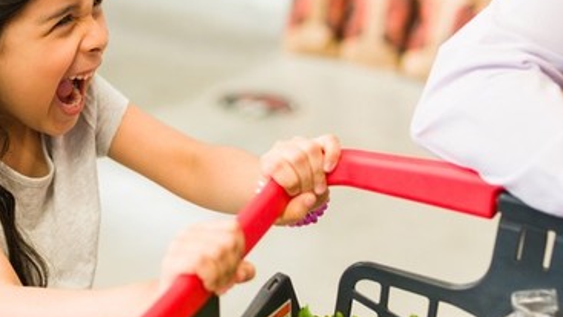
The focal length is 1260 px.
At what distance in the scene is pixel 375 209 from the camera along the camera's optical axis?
11.8 ft

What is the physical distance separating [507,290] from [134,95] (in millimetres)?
3240

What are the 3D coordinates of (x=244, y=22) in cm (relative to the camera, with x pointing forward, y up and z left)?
(513, 55, 15)

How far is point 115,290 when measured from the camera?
3.63 ft

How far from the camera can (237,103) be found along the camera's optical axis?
13.9 feet

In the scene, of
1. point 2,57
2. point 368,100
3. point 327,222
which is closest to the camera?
point 2,57

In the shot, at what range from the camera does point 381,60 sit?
469 cm

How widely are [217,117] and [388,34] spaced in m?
0.85

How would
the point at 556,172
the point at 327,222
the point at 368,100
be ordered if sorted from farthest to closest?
the point at 368,100 > the point at 327,222 > the point at 556,172

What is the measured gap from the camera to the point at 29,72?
129cm

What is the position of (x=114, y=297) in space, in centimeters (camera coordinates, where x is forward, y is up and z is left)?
(109, -12, 14)

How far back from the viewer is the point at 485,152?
3.58 ft

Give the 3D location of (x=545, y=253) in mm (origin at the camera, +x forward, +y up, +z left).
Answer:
(1135, -83, -228)

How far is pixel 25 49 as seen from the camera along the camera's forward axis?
1292 millimetres

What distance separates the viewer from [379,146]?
3.94m

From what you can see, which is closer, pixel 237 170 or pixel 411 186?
pixel 411 186

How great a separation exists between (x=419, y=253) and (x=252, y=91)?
1.22 m

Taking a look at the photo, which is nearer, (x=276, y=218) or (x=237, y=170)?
(x=276, y=218)

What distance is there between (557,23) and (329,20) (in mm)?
3659

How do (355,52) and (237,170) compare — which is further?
(355,52)

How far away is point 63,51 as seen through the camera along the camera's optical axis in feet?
4.24

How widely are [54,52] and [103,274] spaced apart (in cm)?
187

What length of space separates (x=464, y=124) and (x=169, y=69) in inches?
139
